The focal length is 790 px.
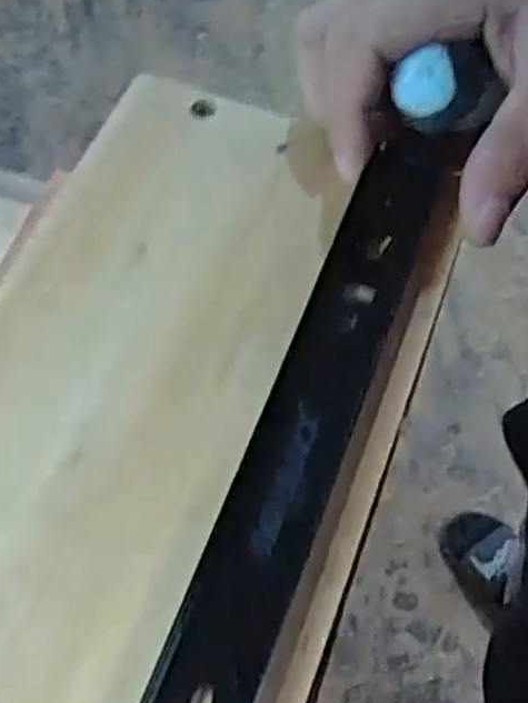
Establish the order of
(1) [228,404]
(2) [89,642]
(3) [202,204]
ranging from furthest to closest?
(3) [202,204] → (1) [228,404] → (2) [89,642]

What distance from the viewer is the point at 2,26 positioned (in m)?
1.65

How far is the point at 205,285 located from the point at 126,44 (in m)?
1.49

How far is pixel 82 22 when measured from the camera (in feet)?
5.04

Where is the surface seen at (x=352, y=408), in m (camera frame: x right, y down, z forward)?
(0.025, 0.015, 0.216)

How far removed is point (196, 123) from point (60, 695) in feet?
0.54

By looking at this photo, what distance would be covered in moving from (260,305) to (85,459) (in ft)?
0.20

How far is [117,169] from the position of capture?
24.8 cm

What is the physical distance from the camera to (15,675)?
7.80 inches

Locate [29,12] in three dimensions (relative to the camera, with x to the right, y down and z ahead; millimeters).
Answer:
(-468, -688, 1628)

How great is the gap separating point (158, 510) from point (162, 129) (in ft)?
0.39

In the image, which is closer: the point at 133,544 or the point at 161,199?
the point at 133,544

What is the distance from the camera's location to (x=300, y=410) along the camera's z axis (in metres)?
0.22

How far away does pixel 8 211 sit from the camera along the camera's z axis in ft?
1.71

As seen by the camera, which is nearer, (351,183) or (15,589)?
(15,589)

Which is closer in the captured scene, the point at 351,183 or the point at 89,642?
the point at 89,642

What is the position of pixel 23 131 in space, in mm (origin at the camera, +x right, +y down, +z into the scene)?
(-435, -409, 1506)

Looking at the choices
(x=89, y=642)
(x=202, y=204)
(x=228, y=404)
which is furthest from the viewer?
(x=202, y=204)

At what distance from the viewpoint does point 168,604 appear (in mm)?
197

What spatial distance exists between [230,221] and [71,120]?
136.0 centimetres

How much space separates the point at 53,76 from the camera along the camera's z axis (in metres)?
1.53

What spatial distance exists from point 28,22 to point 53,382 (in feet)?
5.30

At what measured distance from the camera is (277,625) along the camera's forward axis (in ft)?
0.67
